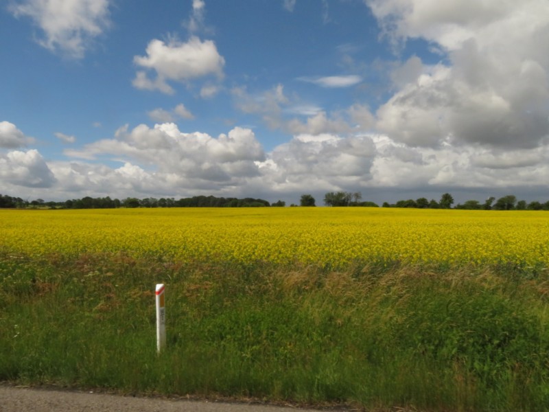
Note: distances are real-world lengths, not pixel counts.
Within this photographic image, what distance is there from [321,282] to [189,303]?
2.53 m

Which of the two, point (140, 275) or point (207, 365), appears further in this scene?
point (140, 275)

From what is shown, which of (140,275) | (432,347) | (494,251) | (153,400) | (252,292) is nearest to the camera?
(153,400)

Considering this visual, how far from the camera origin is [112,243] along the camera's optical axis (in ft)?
50.3

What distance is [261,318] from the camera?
19.5ft

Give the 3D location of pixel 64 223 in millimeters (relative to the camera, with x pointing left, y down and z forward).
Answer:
(13651, 1139, 27531)

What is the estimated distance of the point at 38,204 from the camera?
73.2m

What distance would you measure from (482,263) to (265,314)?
7.89 meters

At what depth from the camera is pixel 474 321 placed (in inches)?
204

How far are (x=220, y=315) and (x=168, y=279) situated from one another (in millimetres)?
2709

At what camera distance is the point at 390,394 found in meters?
4.08

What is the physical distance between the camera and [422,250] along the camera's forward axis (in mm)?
13516

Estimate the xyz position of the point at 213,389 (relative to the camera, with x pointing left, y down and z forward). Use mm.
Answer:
(632, 1888, 4348)

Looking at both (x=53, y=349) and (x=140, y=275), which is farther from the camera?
(x=140, y=275)

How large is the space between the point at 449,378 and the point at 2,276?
8.44 meters

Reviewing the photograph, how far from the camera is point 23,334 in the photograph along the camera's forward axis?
575cm

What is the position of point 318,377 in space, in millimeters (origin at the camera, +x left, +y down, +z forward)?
(-447, 1757, 4340)

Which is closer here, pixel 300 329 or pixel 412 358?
pixel 412 358

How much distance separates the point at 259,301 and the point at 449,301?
9.63 feet

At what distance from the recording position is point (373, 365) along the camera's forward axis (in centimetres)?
474

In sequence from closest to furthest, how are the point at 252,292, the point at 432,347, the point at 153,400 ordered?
1. the point at 153,400
2. the point at 432,347
3. the point at 252,292

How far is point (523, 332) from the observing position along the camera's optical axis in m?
5.05

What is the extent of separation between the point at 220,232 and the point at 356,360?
1470cm
